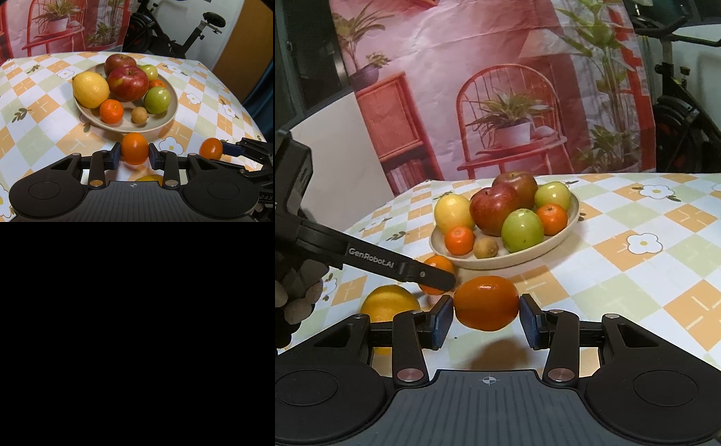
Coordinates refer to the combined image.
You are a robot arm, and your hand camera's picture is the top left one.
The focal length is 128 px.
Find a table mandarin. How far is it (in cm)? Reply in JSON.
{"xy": [134, 148], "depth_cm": 13.4}
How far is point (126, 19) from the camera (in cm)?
94.7
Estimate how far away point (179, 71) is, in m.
0.378
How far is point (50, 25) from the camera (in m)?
0.475
